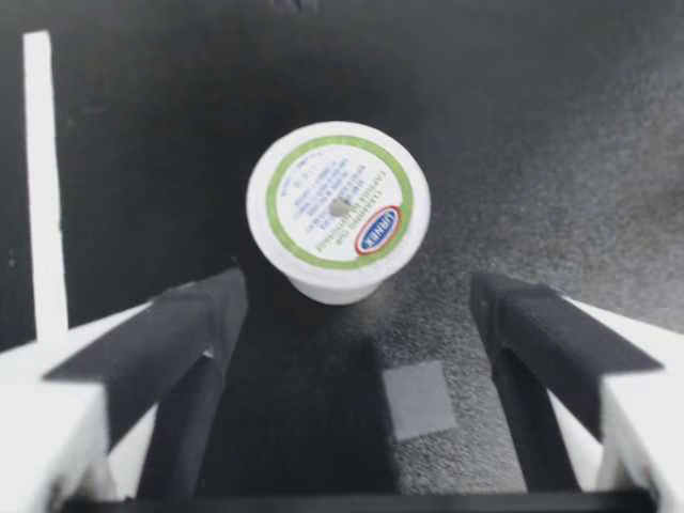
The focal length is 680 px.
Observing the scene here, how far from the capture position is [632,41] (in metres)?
0.24

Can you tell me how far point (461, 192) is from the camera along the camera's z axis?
0.733 feet

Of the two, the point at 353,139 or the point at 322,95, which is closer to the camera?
the point at 353,139

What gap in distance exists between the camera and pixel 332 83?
0.23m

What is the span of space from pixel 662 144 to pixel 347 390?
0.14 meters

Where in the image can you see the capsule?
(339,208)

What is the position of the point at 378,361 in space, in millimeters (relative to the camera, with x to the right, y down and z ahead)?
(5, 33, 205)

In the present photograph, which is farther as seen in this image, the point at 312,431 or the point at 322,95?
the point at 322,95

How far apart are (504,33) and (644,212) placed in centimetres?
8.0

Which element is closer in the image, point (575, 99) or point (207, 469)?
point (207, 469)

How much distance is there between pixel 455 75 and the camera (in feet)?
0.78

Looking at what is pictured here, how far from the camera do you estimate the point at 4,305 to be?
0.676 feet

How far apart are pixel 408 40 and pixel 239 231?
0.300ft

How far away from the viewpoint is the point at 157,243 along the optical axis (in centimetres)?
21.4

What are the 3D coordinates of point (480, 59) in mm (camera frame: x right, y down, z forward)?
(41, -68, 240)

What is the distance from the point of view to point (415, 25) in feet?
0.80

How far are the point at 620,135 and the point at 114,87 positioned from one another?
173mm

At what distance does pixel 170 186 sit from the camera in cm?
22.0
